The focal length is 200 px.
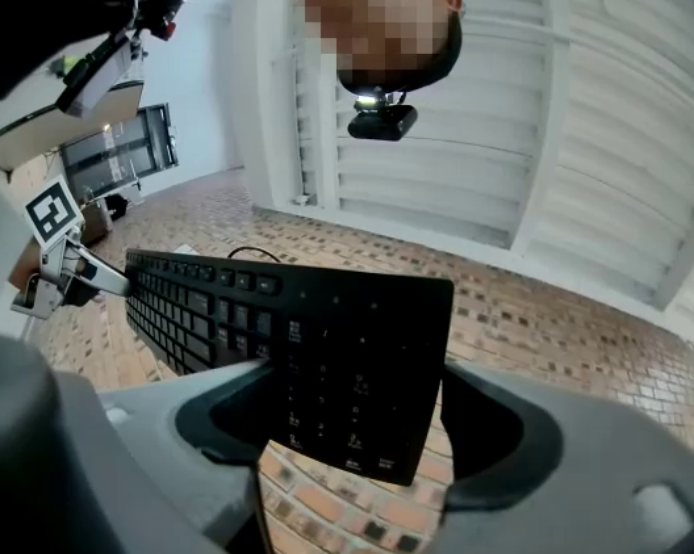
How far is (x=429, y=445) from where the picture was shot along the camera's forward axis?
37.5 centimetres

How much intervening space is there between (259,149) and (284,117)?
0.375m

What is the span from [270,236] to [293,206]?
610mm

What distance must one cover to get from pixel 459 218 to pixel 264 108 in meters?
1.805

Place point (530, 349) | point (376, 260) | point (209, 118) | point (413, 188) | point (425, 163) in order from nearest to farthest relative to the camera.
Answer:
1. point (530, 349)
2. point (376, 260)
3. point (425, 163)
4. point (413, 188)
5. point (209, 118)

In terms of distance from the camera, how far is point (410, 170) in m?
1.324

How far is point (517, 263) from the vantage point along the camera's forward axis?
0.948 m

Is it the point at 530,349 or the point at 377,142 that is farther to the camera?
the point at 377,142

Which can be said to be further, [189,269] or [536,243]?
[536,243]

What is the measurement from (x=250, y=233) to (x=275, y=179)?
656 mm

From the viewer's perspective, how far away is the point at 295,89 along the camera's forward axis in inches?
54.04

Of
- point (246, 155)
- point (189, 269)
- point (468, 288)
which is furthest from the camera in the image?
point (246, 155)

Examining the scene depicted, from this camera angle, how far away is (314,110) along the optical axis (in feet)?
4.144

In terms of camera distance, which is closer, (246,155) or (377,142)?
(377,142)

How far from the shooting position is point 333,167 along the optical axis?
159.3 centimetres

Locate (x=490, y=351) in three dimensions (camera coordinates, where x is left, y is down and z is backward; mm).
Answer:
(-477, 256, -554)

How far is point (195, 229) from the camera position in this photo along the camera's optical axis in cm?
146.6

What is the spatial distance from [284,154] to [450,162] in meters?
1.419

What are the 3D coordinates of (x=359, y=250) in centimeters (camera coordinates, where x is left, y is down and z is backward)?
(-6.9, -14.9, -109.0)

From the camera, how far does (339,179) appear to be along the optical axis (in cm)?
169.8

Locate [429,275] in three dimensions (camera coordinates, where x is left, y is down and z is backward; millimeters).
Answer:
(-388, -7, -893)

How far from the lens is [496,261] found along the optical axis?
967mm

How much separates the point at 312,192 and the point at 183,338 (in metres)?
2.032
